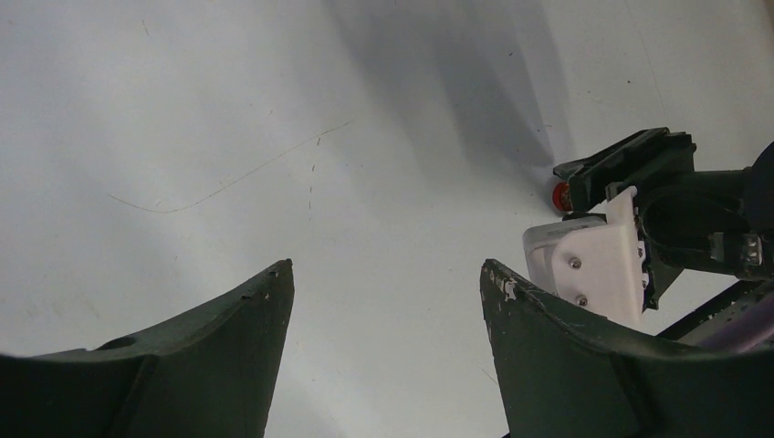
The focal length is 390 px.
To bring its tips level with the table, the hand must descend 15.0 cm.
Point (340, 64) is 0.0 cm above the table.
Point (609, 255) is 15.0 cm above the table.
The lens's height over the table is 29.0 cm.
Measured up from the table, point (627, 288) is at 15.2 cm.
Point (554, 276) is 14.0 cm above the table.
